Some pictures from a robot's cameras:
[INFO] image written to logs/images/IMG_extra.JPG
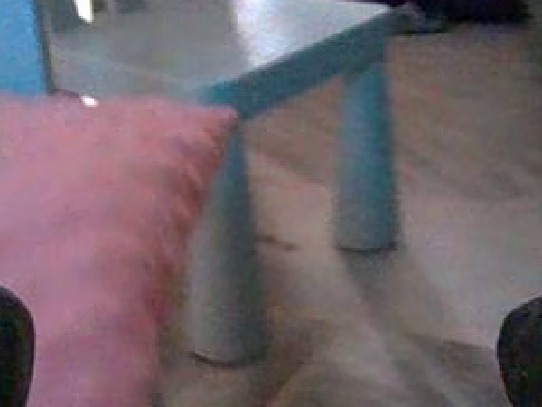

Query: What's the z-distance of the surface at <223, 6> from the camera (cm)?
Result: 89.4
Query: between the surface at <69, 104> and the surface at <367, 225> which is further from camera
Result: surface at <367, 225>
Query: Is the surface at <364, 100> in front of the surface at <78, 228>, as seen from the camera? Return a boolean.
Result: false
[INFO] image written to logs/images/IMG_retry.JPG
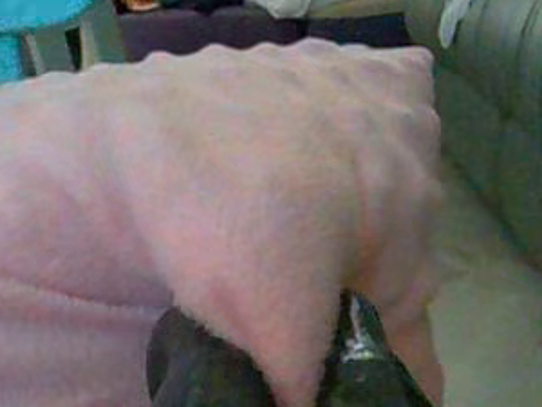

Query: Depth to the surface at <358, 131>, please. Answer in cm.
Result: 12.8
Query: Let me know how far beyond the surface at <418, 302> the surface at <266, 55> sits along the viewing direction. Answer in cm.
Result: 5.1
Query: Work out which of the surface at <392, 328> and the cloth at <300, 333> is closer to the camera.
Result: cloth at <300, 333>
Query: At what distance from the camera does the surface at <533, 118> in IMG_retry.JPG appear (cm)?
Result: 86.4
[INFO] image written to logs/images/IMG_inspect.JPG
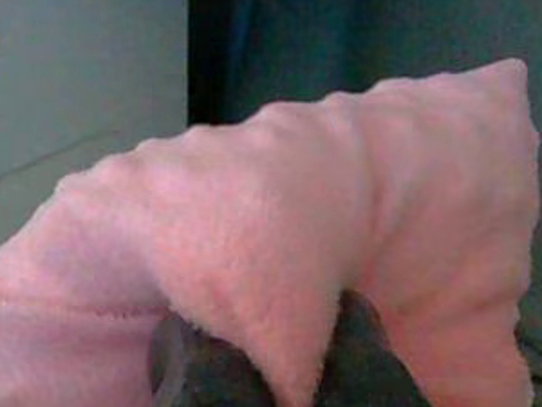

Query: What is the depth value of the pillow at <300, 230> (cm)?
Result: 8.6
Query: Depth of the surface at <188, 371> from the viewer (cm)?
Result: 7.0
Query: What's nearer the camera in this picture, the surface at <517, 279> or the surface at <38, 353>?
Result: surface at <38, 353>
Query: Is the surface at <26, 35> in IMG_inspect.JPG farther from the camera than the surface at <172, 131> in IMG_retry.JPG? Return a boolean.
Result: true
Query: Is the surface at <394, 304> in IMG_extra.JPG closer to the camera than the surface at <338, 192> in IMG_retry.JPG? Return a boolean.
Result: false
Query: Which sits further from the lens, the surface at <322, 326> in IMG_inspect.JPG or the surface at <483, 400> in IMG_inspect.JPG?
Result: surface at <483, 400> in IMG_inspect.JPG
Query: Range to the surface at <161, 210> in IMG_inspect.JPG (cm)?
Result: 9.5
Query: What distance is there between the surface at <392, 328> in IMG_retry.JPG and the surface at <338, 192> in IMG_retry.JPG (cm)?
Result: 2.9
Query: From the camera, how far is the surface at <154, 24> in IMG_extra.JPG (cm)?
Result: 84.7
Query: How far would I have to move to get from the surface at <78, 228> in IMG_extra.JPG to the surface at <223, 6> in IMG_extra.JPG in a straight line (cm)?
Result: 70.6
